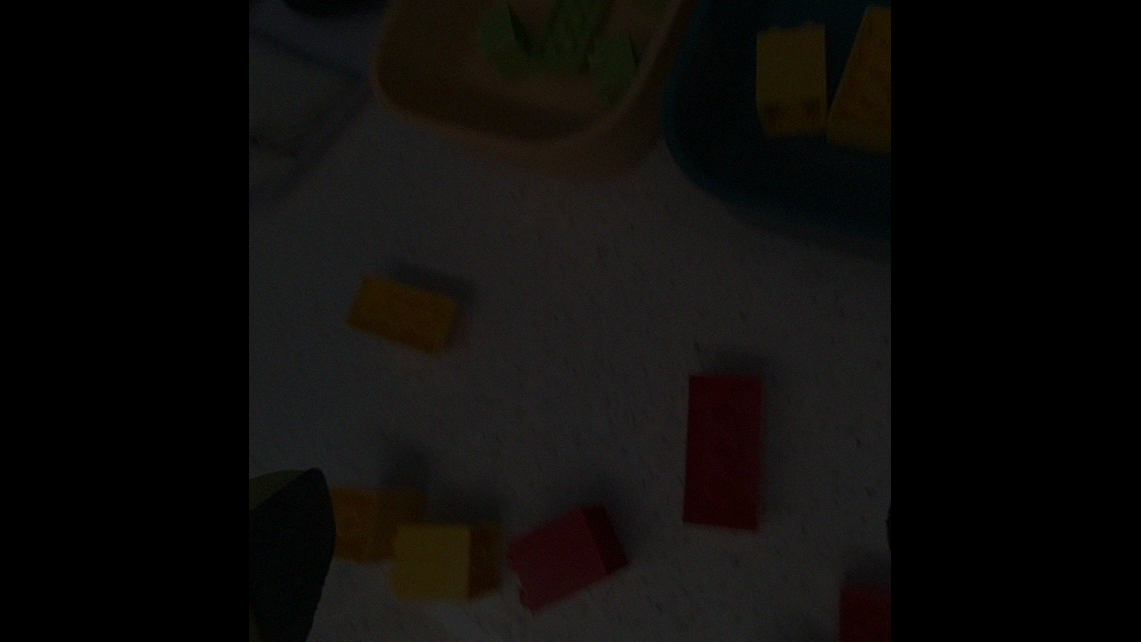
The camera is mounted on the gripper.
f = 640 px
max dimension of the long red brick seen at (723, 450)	0.063 m.
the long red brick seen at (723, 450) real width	0.032 m.
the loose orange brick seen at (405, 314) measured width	0.032 m.
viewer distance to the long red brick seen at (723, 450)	0.268 m.
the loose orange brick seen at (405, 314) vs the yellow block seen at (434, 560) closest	The yellow block.
